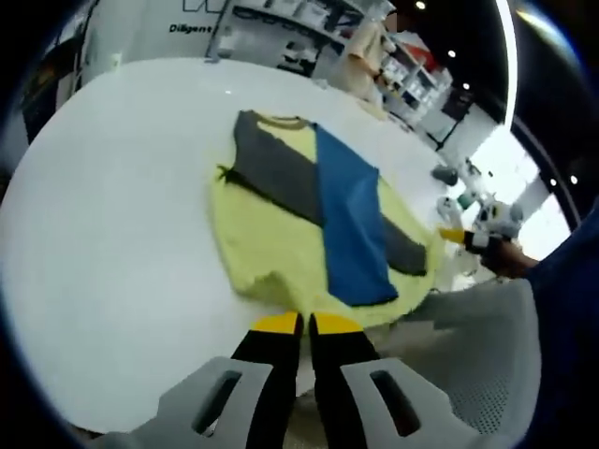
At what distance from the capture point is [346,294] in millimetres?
196

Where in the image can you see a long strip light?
(510,56)

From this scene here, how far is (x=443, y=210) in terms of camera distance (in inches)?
18.93

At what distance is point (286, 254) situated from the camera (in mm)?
198

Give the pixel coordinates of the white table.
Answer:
(112, 188)

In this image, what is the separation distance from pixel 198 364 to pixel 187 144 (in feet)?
0.893

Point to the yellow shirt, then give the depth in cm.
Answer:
(271, 243), 19.9 cm

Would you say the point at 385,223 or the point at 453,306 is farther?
the point at 385,223

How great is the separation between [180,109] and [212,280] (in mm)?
341

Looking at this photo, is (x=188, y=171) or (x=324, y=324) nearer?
(x=324, y=324)

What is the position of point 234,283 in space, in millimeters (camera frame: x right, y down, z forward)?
(-60, 51, 159)

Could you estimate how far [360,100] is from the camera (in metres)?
1.224

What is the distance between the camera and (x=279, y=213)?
0.228 metres

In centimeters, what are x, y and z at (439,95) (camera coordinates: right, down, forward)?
(325.8, -310.3, 319.8)

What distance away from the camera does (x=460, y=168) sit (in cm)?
252.7

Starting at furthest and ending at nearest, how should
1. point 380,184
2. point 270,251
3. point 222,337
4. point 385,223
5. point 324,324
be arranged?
point 380,184 → point 385,223 → point 270,251 → point 222,337 → point 324,324

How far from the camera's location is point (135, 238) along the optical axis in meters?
0.137

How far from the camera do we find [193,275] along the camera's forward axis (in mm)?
148

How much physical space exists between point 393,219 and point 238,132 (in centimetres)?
30.3

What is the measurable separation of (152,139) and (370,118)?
951mm
